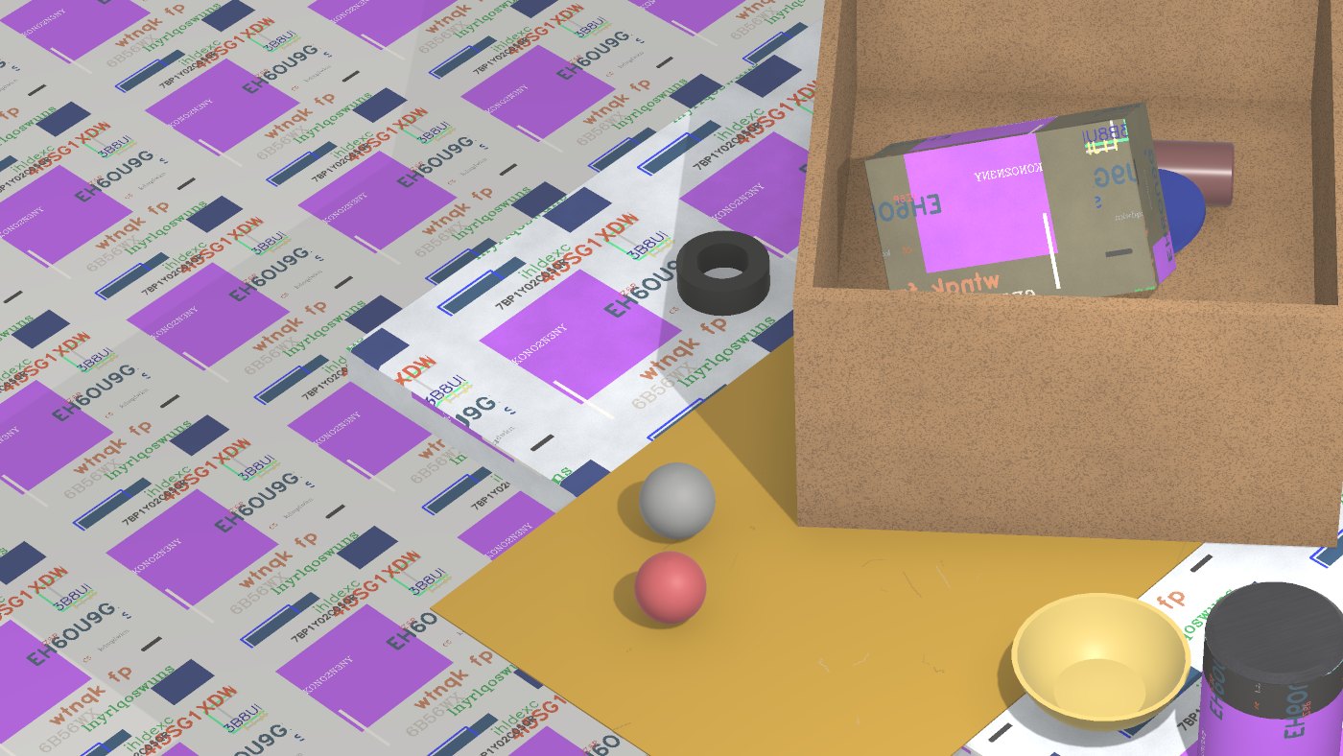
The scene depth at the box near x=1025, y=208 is 2.60 m.
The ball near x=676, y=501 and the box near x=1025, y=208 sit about 0.26 m from each other.
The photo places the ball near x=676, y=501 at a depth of 2.56 m.
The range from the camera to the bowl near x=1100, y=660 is 2.50 m.
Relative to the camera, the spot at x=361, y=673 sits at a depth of 3.36 m.
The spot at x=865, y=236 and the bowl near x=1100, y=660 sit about 0.38 m from each other.
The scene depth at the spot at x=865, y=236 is 2.77 m.
